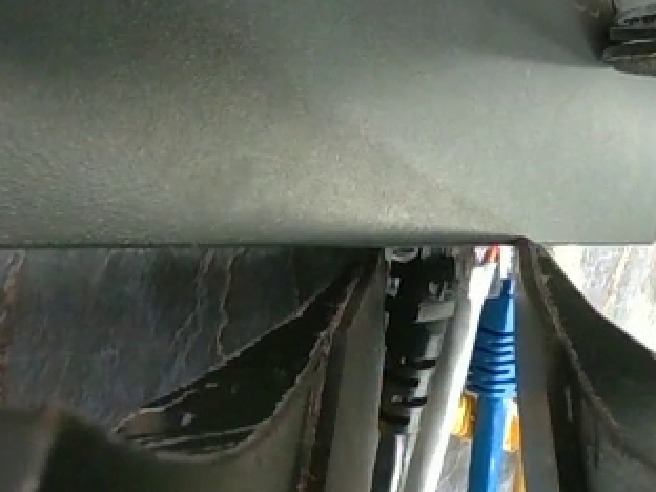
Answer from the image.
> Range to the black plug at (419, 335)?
14.4 centimetres.
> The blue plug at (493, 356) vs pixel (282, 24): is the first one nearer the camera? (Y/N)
N.
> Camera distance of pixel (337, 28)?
10.1 centimetres.
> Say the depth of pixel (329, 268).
14.8 centimetres.
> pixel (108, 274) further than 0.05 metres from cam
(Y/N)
Y.
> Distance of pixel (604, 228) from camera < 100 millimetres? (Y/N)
N.
